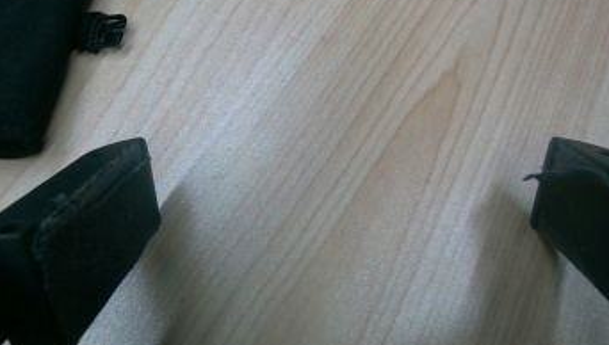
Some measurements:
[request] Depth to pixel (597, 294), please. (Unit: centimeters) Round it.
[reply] roughly 9 cm
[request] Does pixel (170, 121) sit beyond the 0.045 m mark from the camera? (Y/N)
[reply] Y
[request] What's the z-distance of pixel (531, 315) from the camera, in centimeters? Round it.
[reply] roughly 9 cm
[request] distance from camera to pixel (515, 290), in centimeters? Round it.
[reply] roughly 9 cm
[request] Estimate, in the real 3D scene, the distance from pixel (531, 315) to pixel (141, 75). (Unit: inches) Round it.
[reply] roughly 5 in
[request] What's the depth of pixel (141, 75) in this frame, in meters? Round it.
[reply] roughly 0.12 m
